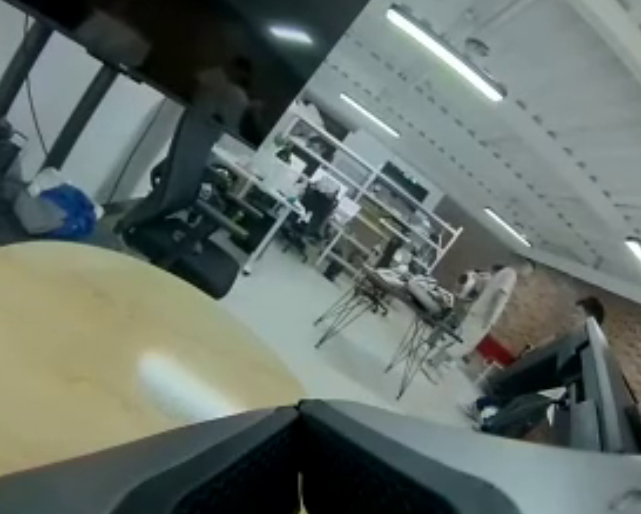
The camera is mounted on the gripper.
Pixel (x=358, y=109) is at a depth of 3.86 m.
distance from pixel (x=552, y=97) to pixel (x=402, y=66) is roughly 1.74 m
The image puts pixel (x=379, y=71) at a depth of 3.89 m.
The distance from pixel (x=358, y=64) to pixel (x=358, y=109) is 0.73 m.
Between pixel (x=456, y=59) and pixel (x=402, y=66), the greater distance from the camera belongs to pixel (x=402, y=66).
